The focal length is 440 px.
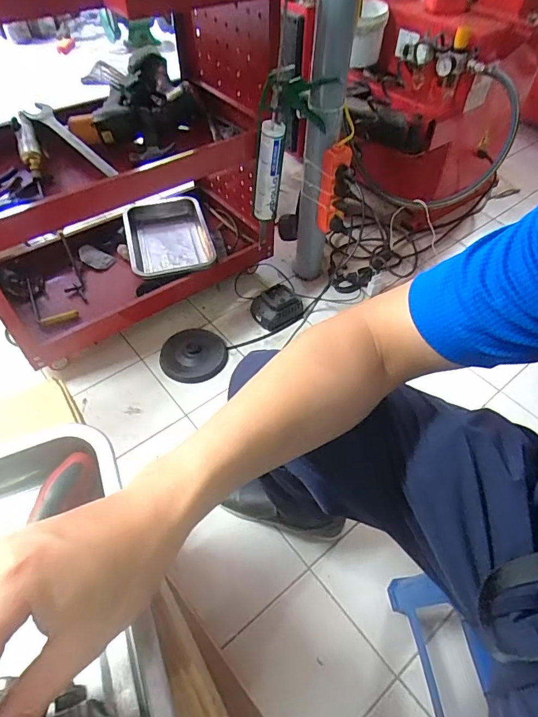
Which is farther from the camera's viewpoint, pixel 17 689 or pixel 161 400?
pixel 161 400

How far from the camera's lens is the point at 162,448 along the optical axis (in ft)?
3.002

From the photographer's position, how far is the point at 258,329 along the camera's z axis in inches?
43.44

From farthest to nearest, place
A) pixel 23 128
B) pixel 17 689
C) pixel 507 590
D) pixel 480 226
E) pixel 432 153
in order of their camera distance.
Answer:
pixel 480 226, pixel 432 153, pixel 23 128, pixel 507 590, pixel 17 689

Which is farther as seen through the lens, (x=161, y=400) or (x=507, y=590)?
(x=161, y=400)

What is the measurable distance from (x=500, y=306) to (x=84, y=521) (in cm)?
28.0

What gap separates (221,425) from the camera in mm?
299

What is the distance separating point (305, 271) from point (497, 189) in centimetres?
68.0

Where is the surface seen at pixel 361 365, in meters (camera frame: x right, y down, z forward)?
(0.075, 0.006, 0.353)

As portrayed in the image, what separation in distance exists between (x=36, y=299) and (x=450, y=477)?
0.985 m

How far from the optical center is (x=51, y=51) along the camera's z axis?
1902mm

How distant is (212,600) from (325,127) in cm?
89.5

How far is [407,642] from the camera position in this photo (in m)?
0.692

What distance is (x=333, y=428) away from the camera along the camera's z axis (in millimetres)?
350

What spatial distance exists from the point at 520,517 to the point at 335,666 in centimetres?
46.7

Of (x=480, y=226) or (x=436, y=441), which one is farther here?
(x=480, y=226)

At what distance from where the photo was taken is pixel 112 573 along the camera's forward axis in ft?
0.680

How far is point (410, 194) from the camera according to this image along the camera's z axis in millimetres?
1178

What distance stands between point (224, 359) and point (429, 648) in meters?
0.666

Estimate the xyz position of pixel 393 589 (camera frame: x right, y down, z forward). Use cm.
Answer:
(21.1, 39.1, 73.4)

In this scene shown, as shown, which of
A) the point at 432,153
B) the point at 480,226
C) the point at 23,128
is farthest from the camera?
the point at 480,226

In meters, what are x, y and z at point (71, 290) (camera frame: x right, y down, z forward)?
(-0.487, -0.168, 1.071)

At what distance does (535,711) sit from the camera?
1.046 feet
